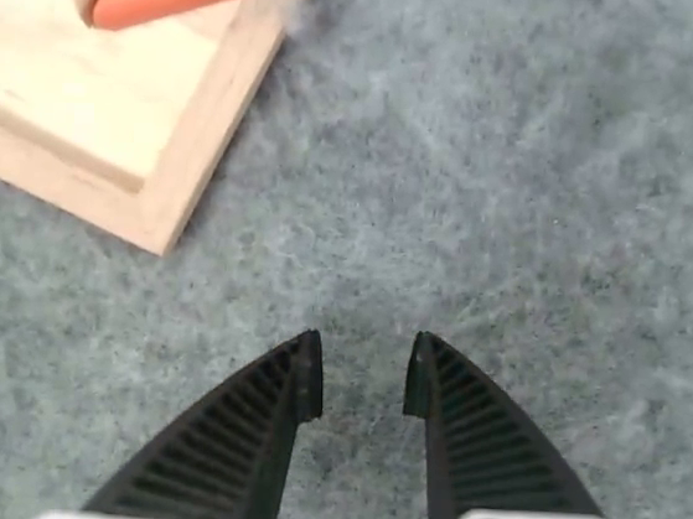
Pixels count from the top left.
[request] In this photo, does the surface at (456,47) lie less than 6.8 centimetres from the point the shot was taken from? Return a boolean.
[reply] False
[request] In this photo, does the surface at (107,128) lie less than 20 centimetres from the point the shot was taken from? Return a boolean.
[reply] True
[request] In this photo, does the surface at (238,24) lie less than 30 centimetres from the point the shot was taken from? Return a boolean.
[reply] True
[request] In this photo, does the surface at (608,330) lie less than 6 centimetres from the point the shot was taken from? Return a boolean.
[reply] False
